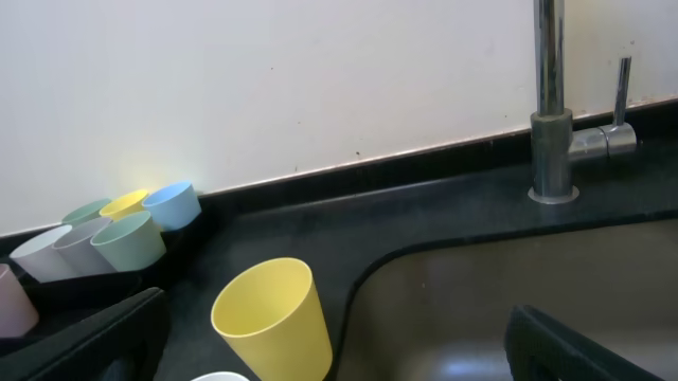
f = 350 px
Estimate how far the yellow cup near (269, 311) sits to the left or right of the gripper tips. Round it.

left 6 centimetres

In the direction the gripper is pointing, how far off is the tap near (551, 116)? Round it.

roughly 28 centimetres

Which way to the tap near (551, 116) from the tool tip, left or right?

right

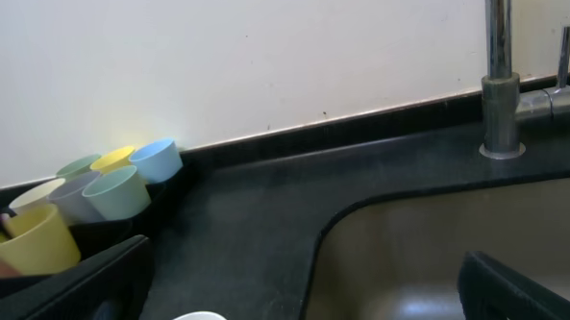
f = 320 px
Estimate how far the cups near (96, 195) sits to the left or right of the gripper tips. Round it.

left 28 centimetres

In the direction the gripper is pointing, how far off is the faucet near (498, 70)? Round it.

roughly 28 centimetres

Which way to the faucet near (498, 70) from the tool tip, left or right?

right

